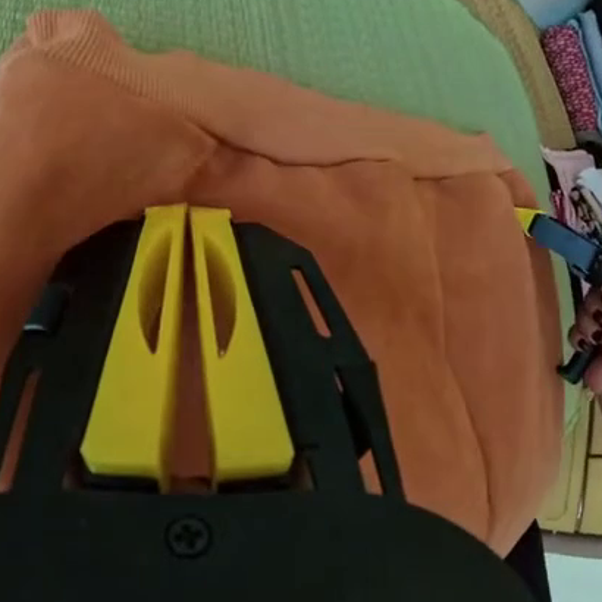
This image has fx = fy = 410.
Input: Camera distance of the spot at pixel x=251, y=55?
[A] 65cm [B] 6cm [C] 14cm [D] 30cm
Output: D
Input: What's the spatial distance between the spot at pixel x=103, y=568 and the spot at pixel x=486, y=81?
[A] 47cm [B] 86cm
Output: B
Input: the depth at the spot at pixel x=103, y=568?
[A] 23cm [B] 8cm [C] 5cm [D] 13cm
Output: C
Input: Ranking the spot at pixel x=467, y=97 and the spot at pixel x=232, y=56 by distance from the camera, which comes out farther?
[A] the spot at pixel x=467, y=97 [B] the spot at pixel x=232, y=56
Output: A
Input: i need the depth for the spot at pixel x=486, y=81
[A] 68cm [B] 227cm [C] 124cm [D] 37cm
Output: A
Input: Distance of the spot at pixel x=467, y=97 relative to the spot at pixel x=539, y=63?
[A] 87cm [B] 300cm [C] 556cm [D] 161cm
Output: A
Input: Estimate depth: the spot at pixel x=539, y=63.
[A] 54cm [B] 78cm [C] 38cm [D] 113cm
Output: D
